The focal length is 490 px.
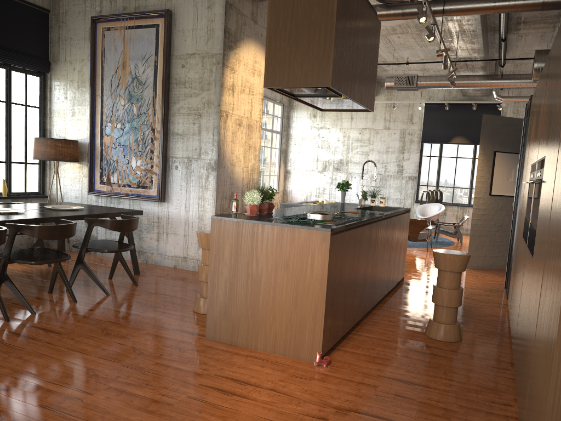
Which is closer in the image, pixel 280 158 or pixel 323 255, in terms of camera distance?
pixel 323 255

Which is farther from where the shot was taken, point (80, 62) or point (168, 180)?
point (80, 62)

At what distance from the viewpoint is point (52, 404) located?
3.44 metres

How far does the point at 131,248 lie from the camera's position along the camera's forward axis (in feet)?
21.9

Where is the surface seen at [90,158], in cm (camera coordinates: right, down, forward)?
(-340, -121, 870)

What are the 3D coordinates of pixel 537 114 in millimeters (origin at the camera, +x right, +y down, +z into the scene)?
(2787, -1214, 5272)

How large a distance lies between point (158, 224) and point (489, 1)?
244 inches

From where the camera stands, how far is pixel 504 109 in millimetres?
16040

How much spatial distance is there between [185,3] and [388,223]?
15.7ft

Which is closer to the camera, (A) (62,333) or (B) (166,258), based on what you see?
(A) (62,333)

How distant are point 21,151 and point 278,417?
25.0 feet

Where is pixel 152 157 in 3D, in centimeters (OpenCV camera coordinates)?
(-216, -116, 820)

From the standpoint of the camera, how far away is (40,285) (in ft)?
21.6

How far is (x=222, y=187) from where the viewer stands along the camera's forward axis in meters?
7.99

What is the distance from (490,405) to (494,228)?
6933 mm

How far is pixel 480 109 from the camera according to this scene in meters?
16.3

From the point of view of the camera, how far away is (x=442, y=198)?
1660 cm

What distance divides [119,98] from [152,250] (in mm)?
2689

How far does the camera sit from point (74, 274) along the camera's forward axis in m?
6.35

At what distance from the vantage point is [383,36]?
12.2m

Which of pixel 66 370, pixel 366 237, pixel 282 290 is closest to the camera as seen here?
pixel 66 370

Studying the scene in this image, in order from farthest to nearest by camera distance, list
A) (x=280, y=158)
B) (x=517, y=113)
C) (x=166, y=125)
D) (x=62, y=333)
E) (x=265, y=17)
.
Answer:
(x=280, y=158)
(x=517, y=113)
(x=265, y=17)
(x=166, y=125)
(x=62, y=333)

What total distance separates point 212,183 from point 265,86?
349 cm
